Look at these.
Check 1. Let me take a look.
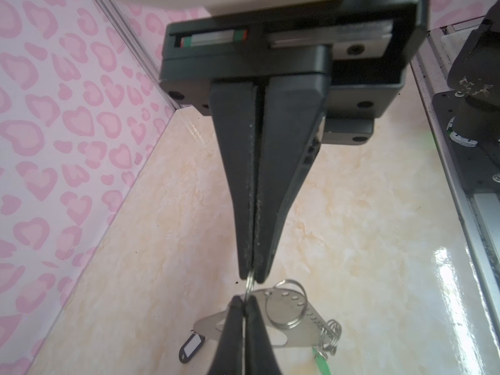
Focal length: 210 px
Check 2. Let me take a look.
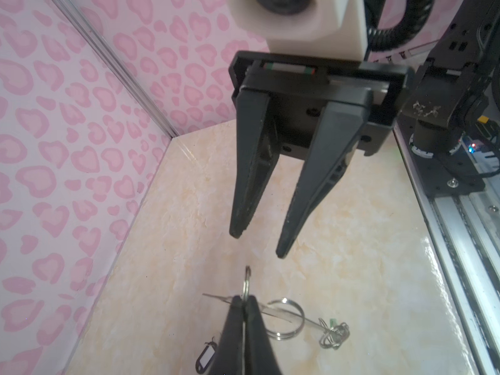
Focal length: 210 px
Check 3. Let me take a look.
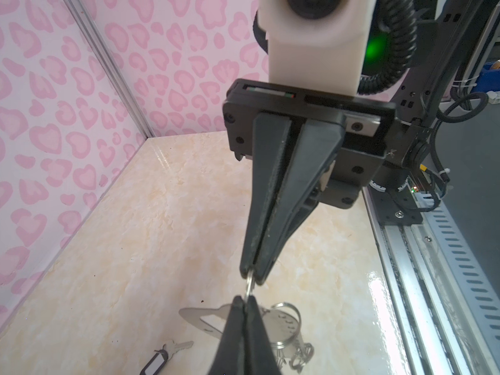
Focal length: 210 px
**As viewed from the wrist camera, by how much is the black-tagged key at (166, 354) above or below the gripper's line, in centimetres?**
Down 27.6 cm

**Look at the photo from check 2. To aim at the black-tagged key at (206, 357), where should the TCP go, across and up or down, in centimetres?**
Left 5.9 cm; down 31.1 cm

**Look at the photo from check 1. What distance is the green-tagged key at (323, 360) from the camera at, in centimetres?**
25.5 cm

